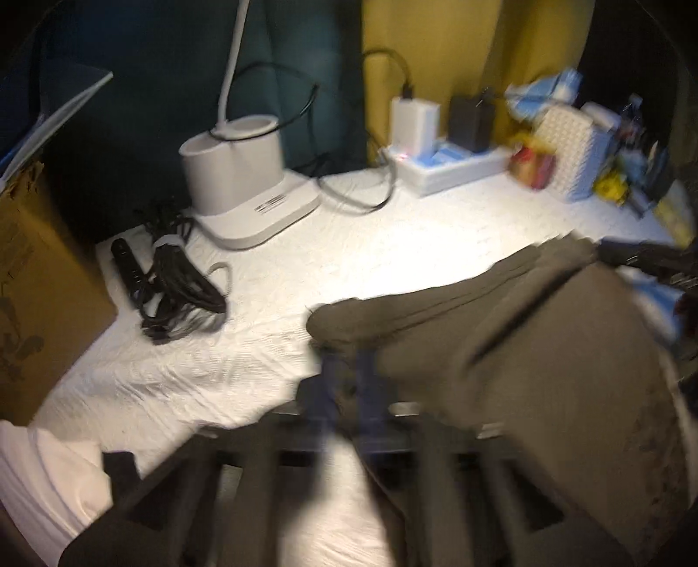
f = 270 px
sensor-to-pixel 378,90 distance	8.1 inches
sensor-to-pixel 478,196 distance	9.5 inches
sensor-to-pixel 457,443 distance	2.5 inches
